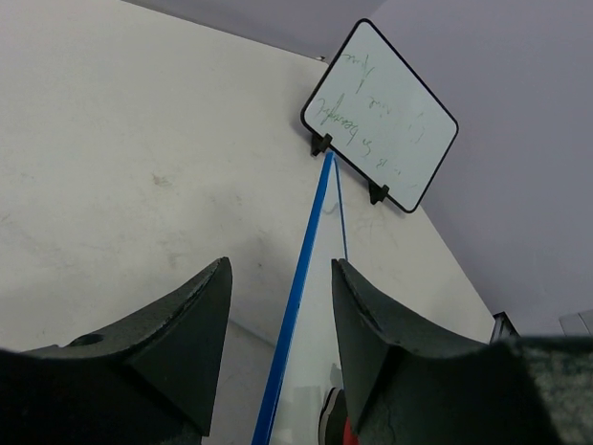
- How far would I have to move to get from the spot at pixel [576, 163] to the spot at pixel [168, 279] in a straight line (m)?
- 0.778 metres
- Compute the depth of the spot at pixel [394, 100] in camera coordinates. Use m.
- 0.656 metres
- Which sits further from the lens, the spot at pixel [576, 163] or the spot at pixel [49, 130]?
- the spot at pixel [576, 163]
